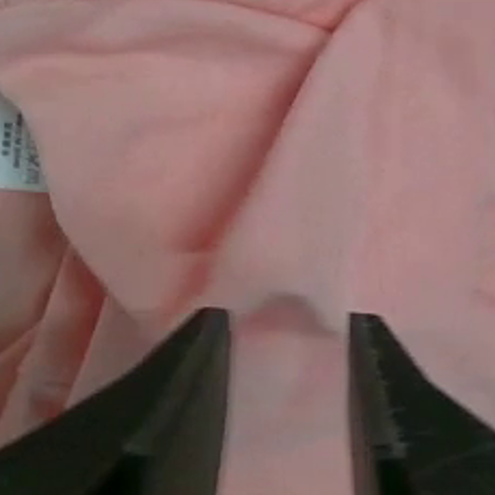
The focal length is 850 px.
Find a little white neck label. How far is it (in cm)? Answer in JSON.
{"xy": [5, 141], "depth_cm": 19.9}
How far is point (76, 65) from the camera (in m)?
0.199
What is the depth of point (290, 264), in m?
0.207
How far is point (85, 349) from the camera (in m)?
0.212
